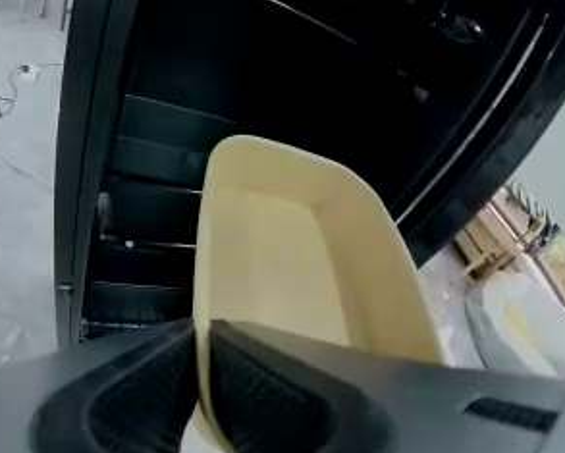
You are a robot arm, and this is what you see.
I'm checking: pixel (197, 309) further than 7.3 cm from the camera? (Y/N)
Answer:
Y
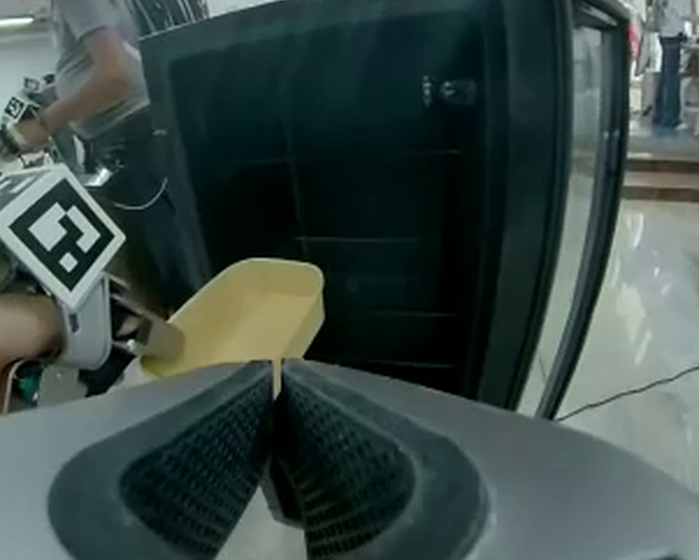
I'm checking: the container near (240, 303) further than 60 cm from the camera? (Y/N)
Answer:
N
